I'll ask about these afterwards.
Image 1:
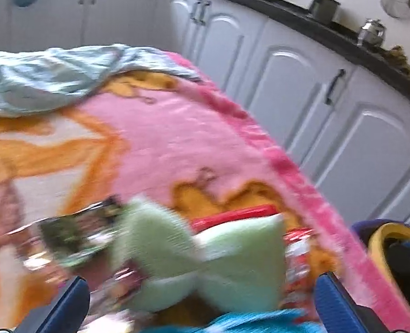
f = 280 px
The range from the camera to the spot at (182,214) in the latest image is 26.7 centimeters.
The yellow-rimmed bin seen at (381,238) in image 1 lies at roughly 38.5 centimeters from the camera.
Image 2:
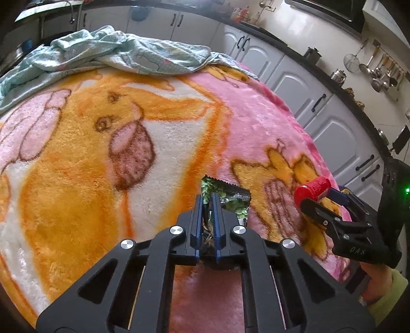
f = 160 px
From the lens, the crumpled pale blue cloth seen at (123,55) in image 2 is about 21.2 centimeters away.
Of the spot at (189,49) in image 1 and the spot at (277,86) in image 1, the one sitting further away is the spot at (189,49) in image 1.
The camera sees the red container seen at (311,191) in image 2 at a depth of 14.9 centimeters.
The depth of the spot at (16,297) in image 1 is 15.6 centimeters.
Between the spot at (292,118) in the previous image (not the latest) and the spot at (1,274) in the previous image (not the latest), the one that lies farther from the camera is the spot at (292,118) in the previous image (not the latest).
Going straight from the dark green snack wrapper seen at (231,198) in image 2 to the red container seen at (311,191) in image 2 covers 10.1 centimeters.
